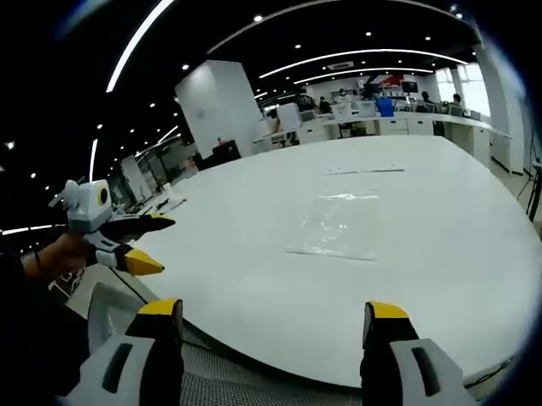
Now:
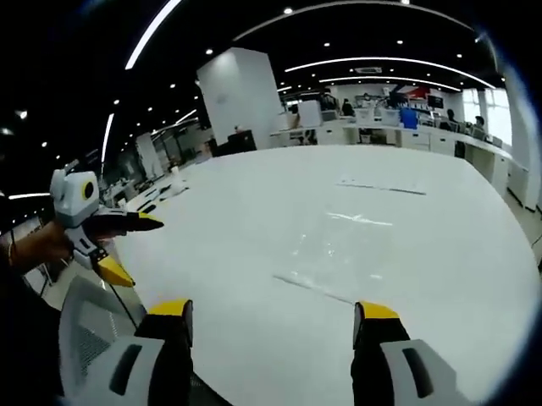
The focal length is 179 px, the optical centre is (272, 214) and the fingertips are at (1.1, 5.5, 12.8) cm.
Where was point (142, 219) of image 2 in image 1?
[155, 219]
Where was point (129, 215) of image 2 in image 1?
[142, 217]
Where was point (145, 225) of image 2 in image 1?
[158, 225]
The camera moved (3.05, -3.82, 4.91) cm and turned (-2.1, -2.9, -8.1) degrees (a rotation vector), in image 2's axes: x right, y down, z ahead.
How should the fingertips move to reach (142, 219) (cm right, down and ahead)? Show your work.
Same point in image 1: (155, 219)
Lens distortion: too large to triangulate
Estimated depth ≈ 24.0 cm
Right of the camera ≈ -21.6 cm
Down from the camera ≈ 0.8 cm
From the fingertips = (right, down, depth) − fingertips = (-21.6, 0.8, 24.0) − (1.1, 5.5, 12.8) = (-22.7, -4.7, 11.2) cm
Between the fingers? no
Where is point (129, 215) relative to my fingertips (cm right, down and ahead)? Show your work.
Same point in image 1: (142, 217)
Lens distortion: too large to triangulate
Estimated depth ≈ 22.5 cm
Right of the camera ≈ -23.4 cm
Down from the camera ≈ 0.1 cm
From the fingertips = (right, down, depth) − fingertips = (-23.4, 0.1, 22.5) − (1.1, 5.5, 12.8) = (-24.5, -5.4, 9.7) cm
Between the fingers? no
